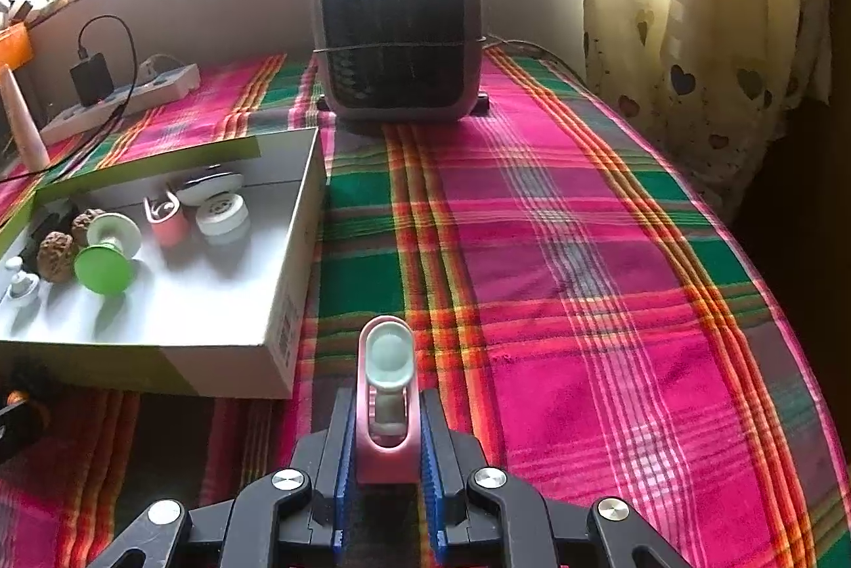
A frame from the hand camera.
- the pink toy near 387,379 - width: 1.7 cm.
